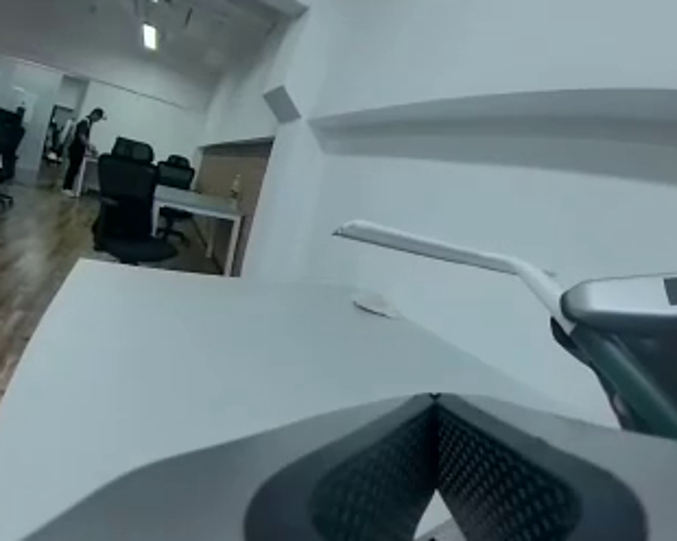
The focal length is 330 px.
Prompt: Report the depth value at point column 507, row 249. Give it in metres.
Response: Around 0.836 m.

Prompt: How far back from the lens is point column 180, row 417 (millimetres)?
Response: Around 471 mm.

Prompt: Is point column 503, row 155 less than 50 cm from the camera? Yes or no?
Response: No.

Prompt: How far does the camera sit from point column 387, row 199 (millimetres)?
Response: Around 1324 mm.

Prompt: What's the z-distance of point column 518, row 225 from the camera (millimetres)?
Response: Around 811 mm.

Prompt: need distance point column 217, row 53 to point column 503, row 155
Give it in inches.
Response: Around 239.7 in.

